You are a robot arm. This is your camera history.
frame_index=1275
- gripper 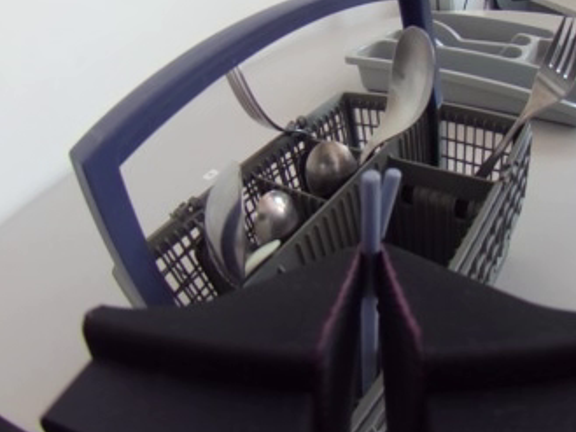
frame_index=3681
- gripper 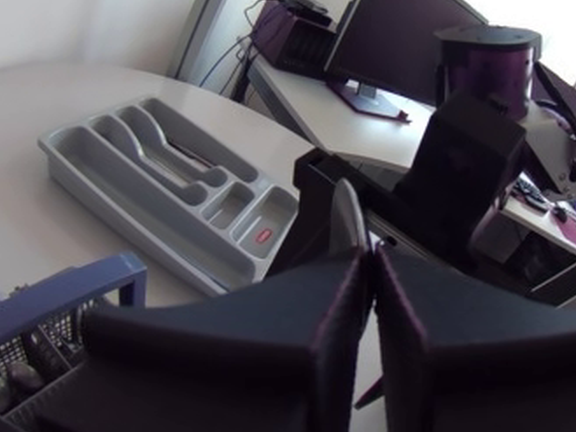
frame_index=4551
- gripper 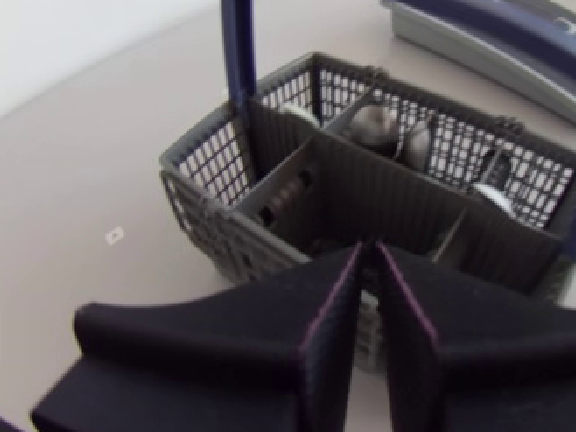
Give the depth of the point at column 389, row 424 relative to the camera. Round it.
9 inches

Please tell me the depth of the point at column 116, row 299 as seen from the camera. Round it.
12 inches

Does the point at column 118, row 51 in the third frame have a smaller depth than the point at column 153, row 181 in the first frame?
no

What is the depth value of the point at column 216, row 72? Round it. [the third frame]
20 inches

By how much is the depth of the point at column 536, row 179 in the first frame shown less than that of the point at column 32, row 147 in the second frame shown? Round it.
8 inches

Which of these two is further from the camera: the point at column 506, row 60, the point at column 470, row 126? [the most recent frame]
the point at column 506, row 60

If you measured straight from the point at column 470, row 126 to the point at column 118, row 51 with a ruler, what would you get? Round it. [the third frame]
24 inches

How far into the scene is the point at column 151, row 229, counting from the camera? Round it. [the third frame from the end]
17 inches

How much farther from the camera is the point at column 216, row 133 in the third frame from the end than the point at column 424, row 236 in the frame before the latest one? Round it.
15 inches

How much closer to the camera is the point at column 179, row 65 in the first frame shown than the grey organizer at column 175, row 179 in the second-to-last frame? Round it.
20 inches

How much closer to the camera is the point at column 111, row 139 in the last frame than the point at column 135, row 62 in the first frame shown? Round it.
7 inches

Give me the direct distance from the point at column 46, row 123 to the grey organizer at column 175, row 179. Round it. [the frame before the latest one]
10 inches

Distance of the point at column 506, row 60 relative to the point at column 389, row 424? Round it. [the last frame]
16 inches

